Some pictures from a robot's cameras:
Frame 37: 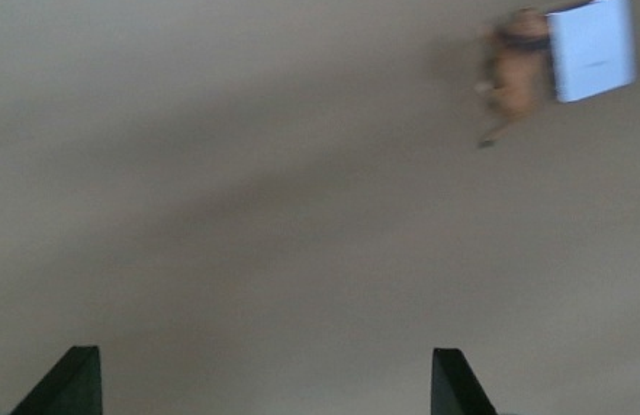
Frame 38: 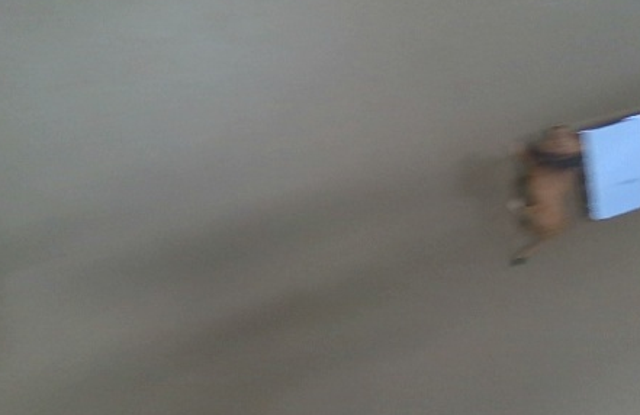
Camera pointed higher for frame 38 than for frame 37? yes
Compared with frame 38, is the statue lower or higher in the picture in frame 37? higher
